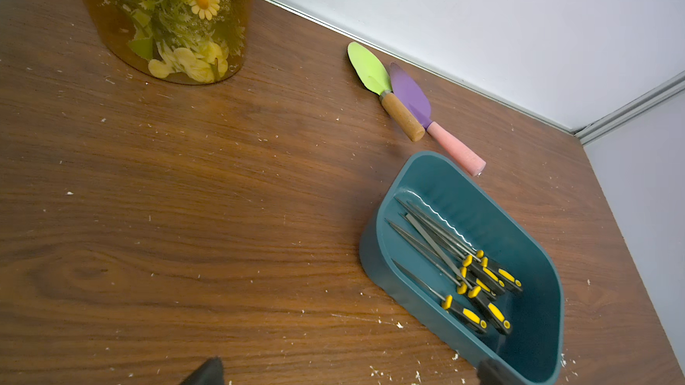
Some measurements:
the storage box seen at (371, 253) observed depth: 25.2 cm
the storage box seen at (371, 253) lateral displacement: right 2.4 cm
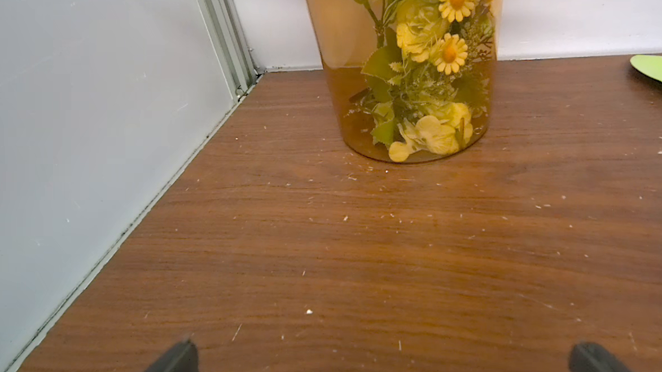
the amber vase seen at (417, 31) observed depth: 26.3 cm
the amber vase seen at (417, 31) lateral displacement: right 2.7 cm
